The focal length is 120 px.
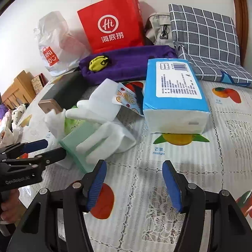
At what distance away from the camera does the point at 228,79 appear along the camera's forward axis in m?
0.205

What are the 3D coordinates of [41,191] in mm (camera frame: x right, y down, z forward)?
(-63, 46, 61)

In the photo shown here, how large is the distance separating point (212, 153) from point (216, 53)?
0.357 m

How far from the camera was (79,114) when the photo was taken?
0.167 m

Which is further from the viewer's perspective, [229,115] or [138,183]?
[229,115]

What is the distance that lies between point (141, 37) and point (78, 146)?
454mm

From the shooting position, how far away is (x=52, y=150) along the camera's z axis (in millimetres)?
145

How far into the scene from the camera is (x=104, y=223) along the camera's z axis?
0.381 feet

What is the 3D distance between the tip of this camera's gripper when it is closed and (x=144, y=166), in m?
0.034

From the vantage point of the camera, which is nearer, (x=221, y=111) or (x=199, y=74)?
(x=221, y=111)

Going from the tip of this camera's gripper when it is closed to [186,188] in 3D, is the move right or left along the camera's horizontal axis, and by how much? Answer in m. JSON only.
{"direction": "right", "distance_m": 0.031}

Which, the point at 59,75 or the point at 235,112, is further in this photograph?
the point at 59,75

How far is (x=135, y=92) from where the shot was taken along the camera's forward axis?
24.9 cm

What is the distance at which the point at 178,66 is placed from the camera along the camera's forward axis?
187 millimetres

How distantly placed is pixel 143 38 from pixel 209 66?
28.7 centimetres

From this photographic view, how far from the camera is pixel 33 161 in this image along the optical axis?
0.112 m

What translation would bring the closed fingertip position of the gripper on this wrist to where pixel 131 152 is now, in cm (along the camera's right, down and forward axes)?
(-0.2, -0.4, 4.4)

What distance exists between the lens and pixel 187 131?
6.38 inches

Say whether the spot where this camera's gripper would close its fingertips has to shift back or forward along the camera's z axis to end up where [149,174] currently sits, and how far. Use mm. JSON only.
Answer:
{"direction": "forward", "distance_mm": 19}

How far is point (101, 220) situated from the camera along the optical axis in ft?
0.393

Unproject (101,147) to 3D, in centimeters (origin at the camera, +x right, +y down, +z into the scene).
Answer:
(-3.4, 2.8, 15.6)

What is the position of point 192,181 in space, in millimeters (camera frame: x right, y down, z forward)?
(84, 71, 124)

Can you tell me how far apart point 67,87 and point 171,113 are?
238mm

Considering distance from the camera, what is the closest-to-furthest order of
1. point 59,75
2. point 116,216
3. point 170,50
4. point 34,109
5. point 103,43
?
point 116,216 → point 170,50 → point 34,109 → point 103,43 → point 59,75

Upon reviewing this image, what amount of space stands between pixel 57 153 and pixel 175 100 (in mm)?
176

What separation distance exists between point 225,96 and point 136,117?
21.1cm

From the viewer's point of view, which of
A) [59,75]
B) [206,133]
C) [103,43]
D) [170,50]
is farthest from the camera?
[59,75]
